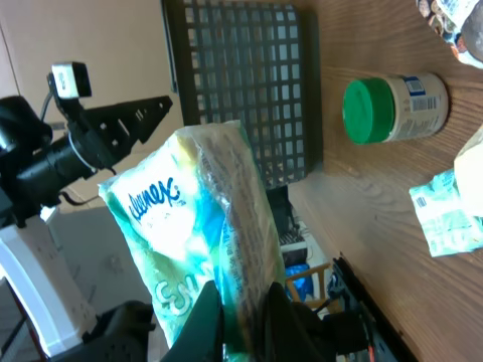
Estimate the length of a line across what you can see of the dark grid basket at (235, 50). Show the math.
Actual size ≈ 23.6 cm
Edges: (179, 96), (305, 90)
Size in the image = √((305 − 179)² + (96 − 90)²) = 126 px
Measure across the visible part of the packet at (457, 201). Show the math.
Actual size ≈ 7.2 cm
Edges: (447, 171), (475, 249)
Size in the image = √((475 − 447)² + (249 − 171)²) = 83 px
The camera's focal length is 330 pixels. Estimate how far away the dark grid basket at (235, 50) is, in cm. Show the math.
Distance from the camera = focal length × actual size ÷ size in the image = 330 × 23.6 ÷ 126 = 61.8 cm
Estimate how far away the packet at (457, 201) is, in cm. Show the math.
Distance from the camera = focal length × actual size ÷ size in the image = 330 × 7.2 ÷ 83 = 28.6 cm
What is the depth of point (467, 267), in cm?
32.6
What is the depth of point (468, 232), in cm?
28.0
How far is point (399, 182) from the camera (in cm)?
42.2
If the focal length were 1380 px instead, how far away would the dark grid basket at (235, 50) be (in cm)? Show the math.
Distance from the camera = focal length × actual size ÷ size in the image = 1380 × 23.6 ÷ 126 = 258.5 cm
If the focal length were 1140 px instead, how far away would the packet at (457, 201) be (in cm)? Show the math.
Distance from the camera = focal length × actual size ÷ size in the image = 1140 × 7.2 ÷ 83 = 98.9 cm
